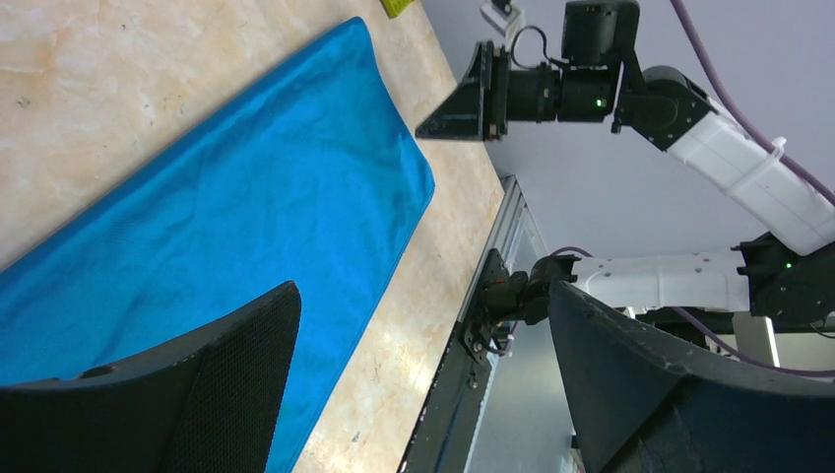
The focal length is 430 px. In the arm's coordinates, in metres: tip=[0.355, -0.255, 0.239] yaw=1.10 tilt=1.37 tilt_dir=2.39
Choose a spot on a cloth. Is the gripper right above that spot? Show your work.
Cloth: at (283, 197)
Spot straight below the gripper: (148, 336)
Gap right in the image ≈ 0.084 m
Gap up in the image ≈ 0.131 m
Image right, in the arm's axes = (cos(yaw), sin(yaw)) = (cos(1.10), sin(1.10)) = (0.454, 0.891)
Image up, in the arm's axes = (-sin(yaw), cos(yaw)) = (-0.891, 0.454)
Move = gap right × image right + gap up × image up = 0.084 × (0.454, 0.891) + 0.131 × (-0.891, 0.454) = (-0.079, 0.134) m
New position = tip + move = (0.355, -0.255) + (-0.079, 0.134) = (0.276, -0.121) m
Length of the move = √((-0.079)² + 0.134²) = 0.156 m
Lined up (within 0.02 m)? 0.156 ≥ 0.02, so no
